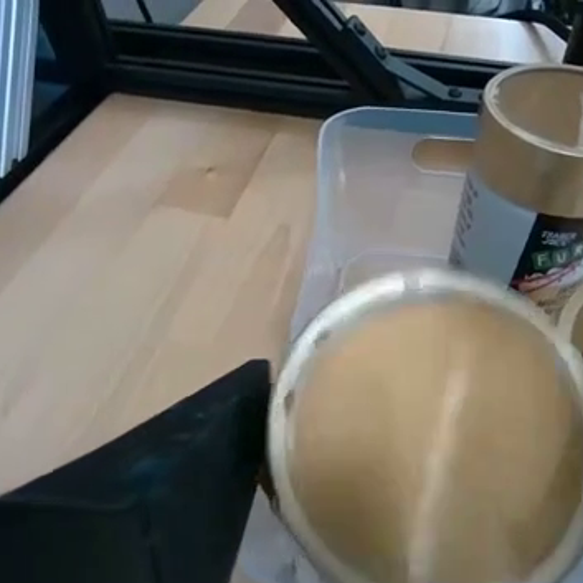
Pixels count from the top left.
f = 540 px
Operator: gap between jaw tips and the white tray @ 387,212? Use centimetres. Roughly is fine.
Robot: 22
